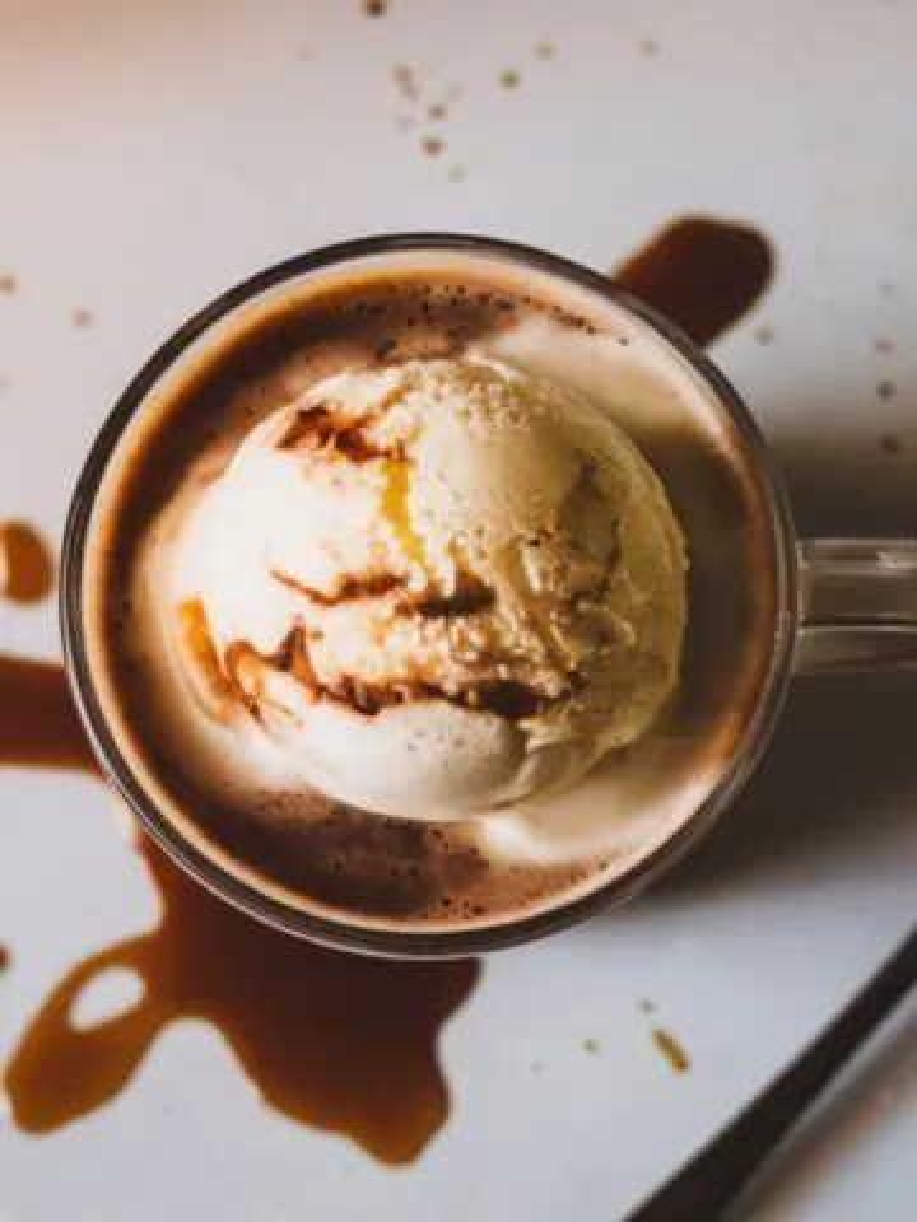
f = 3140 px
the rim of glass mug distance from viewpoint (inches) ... 14.1
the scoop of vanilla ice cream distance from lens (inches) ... 12.9
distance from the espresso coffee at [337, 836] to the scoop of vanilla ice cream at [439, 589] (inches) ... 1.8
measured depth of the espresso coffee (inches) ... 14.2
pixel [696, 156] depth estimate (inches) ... 15.8
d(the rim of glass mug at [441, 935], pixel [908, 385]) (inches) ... 3.8
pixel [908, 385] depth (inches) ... 15.6
